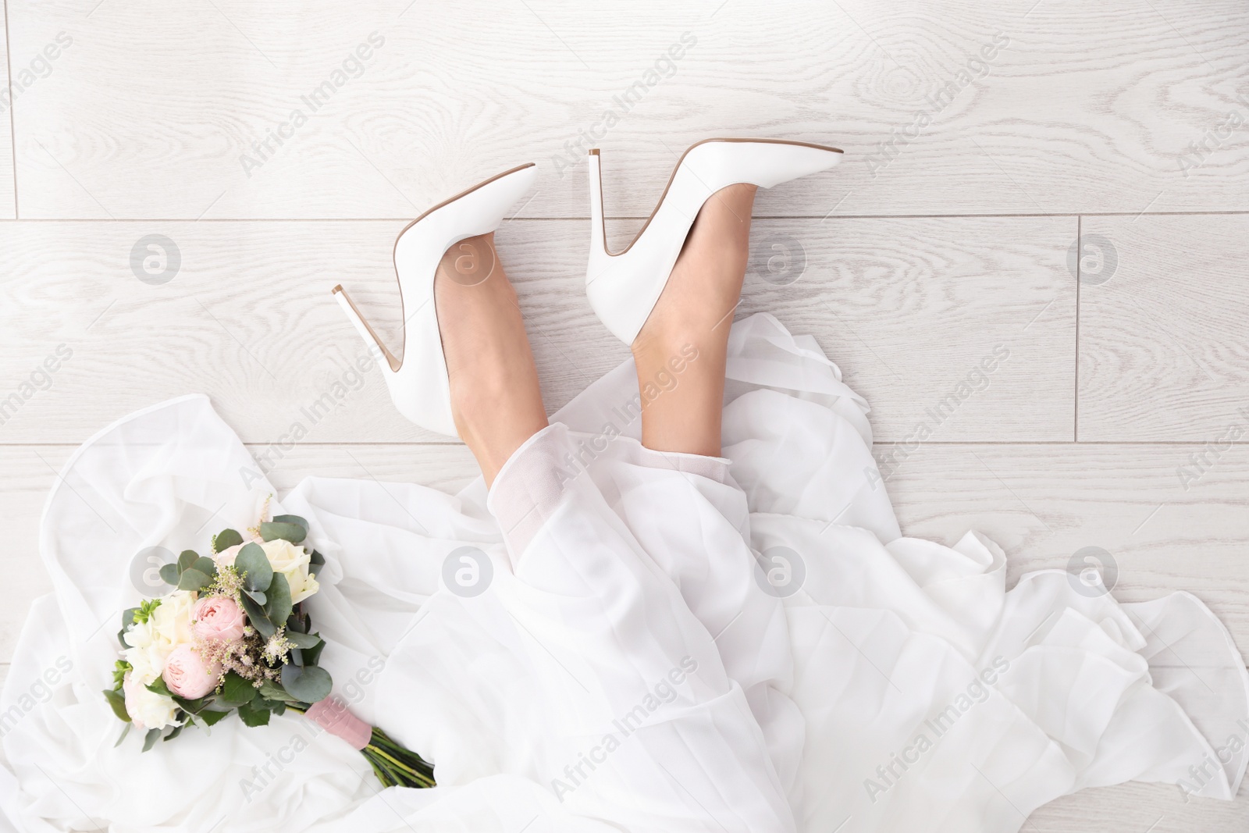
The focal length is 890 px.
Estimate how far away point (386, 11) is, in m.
0.869
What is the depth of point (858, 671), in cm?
84.2
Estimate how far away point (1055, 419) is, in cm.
89.0
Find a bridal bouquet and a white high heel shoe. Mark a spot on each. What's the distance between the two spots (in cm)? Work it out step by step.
Bridal bouquet: pixel (241, 649), depth ≈ 79.1 cm
White high heel shoe: pixel (416, 293), depth ≈ 82.5 cm
Offset in the image plane ≈ 35.4 cm
Depth offset = 82.5 − 79.1 = 3.4 cm
Total distance = √(offset in the image plane² + depth offset²) = √(35.4² + 3.4²) = 35.6 cm
